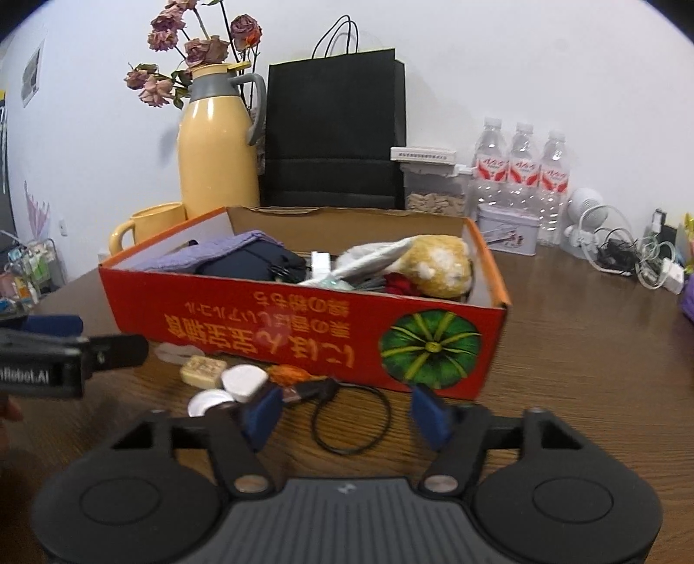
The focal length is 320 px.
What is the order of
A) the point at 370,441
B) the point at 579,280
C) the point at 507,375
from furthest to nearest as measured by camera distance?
the point at 579,280, the point at 507,375, the point at 370,441

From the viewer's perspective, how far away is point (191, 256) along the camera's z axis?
252 millimetres

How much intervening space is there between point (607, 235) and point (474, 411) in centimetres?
62.3

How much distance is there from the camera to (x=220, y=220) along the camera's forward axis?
0.41 metres

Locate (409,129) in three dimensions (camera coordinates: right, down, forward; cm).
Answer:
(12.1, -36.0, 55.4)

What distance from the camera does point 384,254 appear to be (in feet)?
0.76

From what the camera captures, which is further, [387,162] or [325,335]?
[387,162]

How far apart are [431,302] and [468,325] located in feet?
0.08

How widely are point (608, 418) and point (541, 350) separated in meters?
0.09

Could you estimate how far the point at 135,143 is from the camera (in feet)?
2.49

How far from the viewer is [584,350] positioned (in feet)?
0.78

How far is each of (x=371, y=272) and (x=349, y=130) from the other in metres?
0.37

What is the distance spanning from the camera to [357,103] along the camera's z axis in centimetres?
45.9

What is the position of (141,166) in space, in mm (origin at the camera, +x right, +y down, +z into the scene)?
(-655, -465, 792)

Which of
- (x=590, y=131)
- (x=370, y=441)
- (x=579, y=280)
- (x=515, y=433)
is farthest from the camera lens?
(x=590, y=131)

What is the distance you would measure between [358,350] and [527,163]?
1.665 ft

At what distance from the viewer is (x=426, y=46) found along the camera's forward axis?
452 mm

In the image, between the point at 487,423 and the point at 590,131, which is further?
the point at 590,131

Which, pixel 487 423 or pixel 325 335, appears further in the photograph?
pixel 325 335

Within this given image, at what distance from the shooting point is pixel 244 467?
2.41 inches

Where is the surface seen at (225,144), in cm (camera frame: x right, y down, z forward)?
(-19.2, -26.6, 43.3)

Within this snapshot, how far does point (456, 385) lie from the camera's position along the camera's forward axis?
0.19m

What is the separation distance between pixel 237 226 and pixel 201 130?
0.18 m
